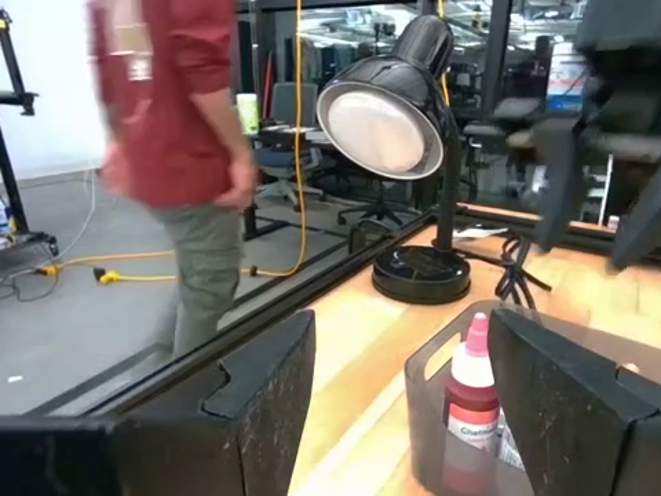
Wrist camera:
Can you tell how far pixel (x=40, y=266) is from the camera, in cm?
About 270.4 cm.
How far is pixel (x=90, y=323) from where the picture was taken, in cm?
About 216.5 cm.
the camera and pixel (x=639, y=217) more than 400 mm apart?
No.
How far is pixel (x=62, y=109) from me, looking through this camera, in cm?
About 411.5 cm.
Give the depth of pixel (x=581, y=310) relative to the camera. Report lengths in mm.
About 508 mm.
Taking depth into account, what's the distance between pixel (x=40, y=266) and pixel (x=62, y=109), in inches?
About 80.9 in.
